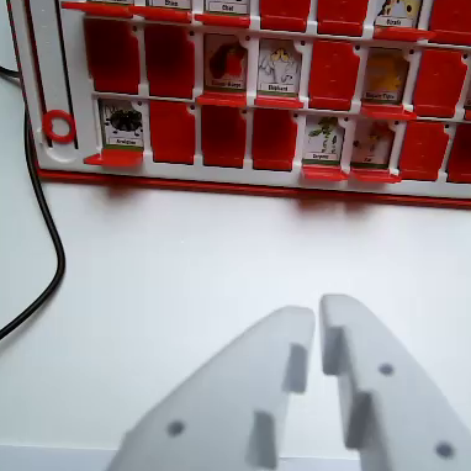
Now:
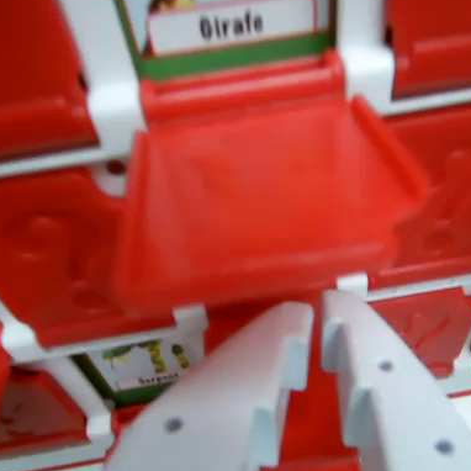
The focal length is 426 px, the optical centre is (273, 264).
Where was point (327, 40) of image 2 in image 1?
[416, 26]
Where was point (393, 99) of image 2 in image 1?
[429, 42]
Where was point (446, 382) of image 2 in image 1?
[434, 187]
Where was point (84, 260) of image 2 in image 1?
[339, 73]
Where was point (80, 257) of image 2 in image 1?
[339, 71]
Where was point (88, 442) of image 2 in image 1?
[290, 171]
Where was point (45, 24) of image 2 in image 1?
[366, 7]
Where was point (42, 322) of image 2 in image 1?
[315, 94]
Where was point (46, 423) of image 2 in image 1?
[282, 153]
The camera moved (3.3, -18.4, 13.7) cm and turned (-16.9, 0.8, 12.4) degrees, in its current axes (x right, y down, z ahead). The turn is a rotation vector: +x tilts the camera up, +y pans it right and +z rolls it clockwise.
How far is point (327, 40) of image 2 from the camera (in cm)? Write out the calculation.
In image 1: (416, 26)
Lens distortion: small
Without the rotation = (416, 26) rotated by (16.9, -0.8, -12.4) degrees = (362, -211)
Disparity in y = -211 - 40 = -251 px
Pixels from centre = -211 - 264 = -475 px
Depth = (focal length * move down - pixels from centre * move ahead) / disparity = (426 * (-18.4) - (-475) * 13.7) / (-251) = (-7838.4 - (-6507.5)) / (-251) = -1330.9 / (-251) = 5.3 cm
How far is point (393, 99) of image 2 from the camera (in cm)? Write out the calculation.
In image 1: (429, 42)
Lens distortion: small
Without the rotation = (429, 42) rotated by (16.9, -0.8, -12.4) degrees = (381, -190)
Disparity in y = -190 - 99 = -289 px
Pixels from centre = -190 - 264 = -454 px
Depth = (focal length * move down - pixels from centre * move ahead) / disparity = (426 * (-18.4) - (-454) * 13.7) / (-289) = (-7838.4 - (-6219.8)) / (-289) = -1618.6 / (-289) = 5.6 cm
